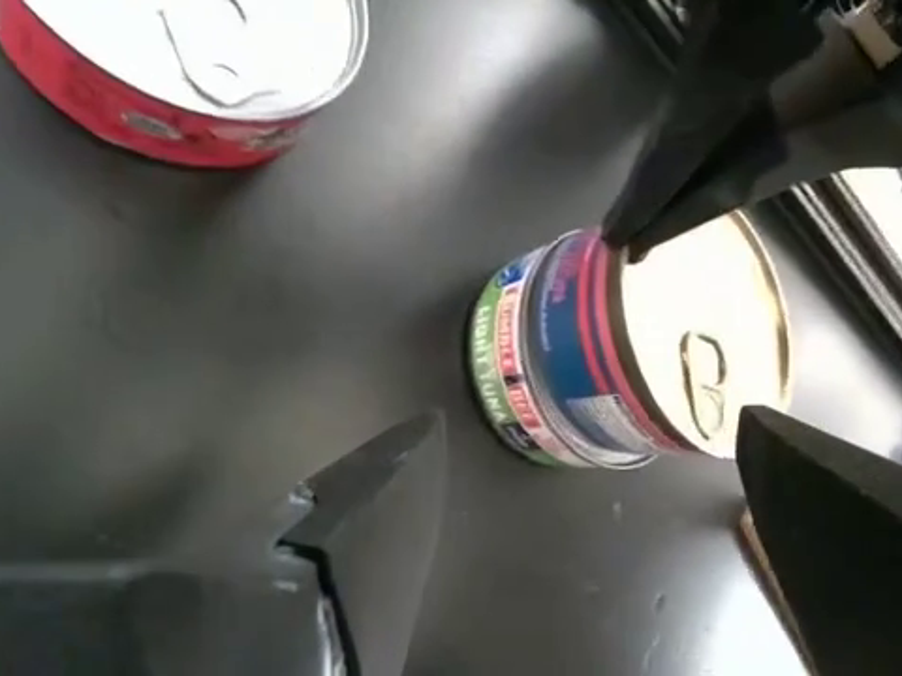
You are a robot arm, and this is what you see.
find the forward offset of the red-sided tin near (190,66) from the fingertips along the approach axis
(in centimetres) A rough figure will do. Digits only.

6

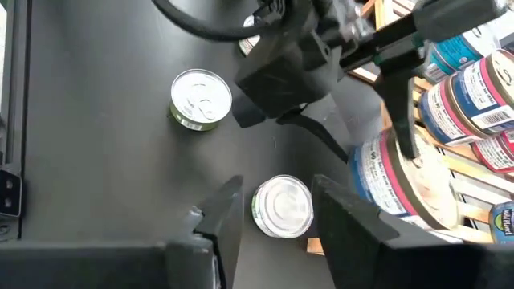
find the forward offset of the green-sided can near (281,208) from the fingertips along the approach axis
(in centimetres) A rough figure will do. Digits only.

20

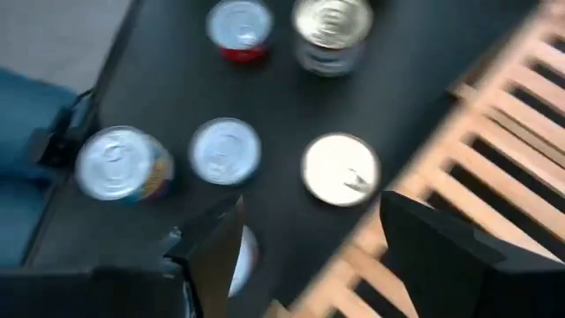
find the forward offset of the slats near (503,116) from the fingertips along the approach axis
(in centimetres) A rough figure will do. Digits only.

12

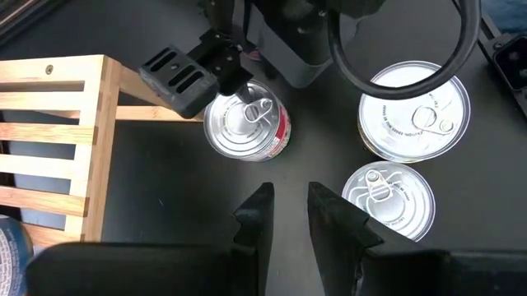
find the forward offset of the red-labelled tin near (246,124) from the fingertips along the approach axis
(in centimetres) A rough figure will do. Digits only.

18

